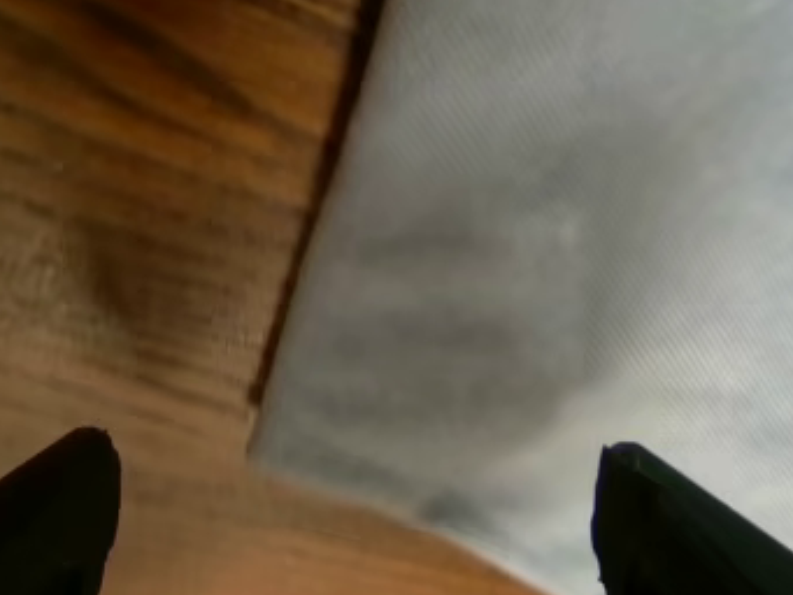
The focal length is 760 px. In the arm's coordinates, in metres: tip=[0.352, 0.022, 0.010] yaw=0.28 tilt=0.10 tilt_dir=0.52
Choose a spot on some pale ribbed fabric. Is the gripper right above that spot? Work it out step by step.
Pale ribbed fabric: at (710, 235)
Going straight down, the gripper lands at: (345, 384)
Error right in the image ≈ 0.051 m
Error up in the image ≈ 0.023 m
Image right, in the arm's axes = (cos(yaw), sin(yaw)) = (cos(0.28), sin(0.28)) = (0.961, 0.276)
Image up, in the arm's axes = (-sin(yaw), cos(yaw)) = (-0.276, 0.961)
Move = error right · image right + error up · image up = 0.051 · (0.961, 0.276) + 0.023 · (-0.276, 0.961) = (0.043, 0.036) m
Target = tip + move = (0.352, 0.022) + (0.043, 0.036) = (0.395, 0.058) m
Length of the move = √(0.043² + 0.036²) = 0.056 m
Lined up (within 0.02 m)? 0.056 ≥ 0.02, so no
